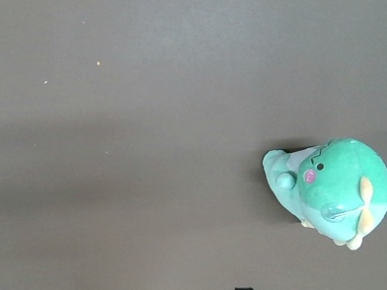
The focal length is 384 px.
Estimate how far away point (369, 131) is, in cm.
59.0
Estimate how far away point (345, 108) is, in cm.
58.1
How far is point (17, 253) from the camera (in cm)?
63.3
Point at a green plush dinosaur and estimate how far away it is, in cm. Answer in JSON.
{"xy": [331, 189], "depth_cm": 43.5}
